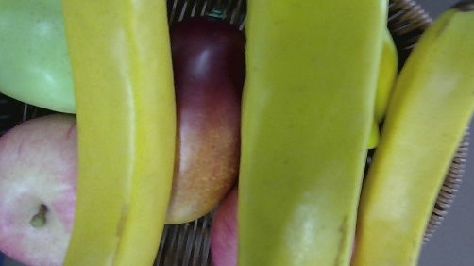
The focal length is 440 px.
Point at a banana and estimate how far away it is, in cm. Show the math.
Pixel: (441, 85)
Opposite edges: (380, 142), (447, 165)
Span in pixels = sqrt((447 - 380)^2 + (165 - 142)^2) = 71 px
Actual span ≈ 3.4 cm
Depth = focal length * actual span / span in pixels = 440 * 3.4 / 71 = 21.1 cm
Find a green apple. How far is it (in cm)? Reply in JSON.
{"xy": [19, 38], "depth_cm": 19.1}
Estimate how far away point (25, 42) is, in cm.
19.2
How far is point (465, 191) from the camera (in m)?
0.303
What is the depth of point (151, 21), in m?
0.170
